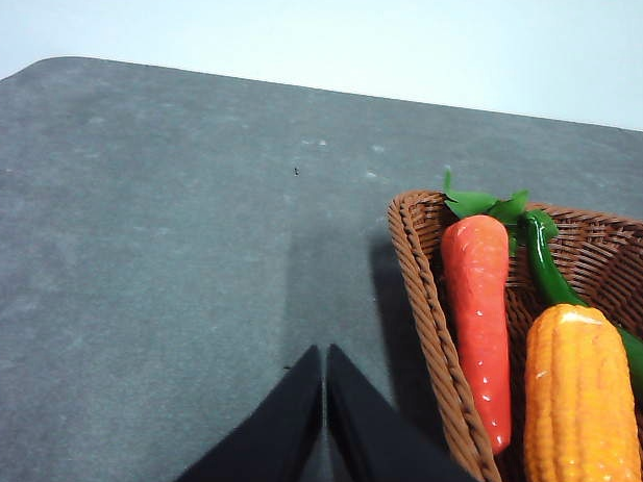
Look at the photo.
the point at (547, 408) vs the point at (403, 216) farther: the point at (403, 216)
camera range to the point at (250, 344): 284mm
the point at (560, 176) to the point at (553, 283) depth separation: 263mm
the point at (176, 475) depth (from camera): 214mm
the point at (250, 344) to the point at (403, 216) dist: 124mm
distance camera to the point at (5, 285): 295mm
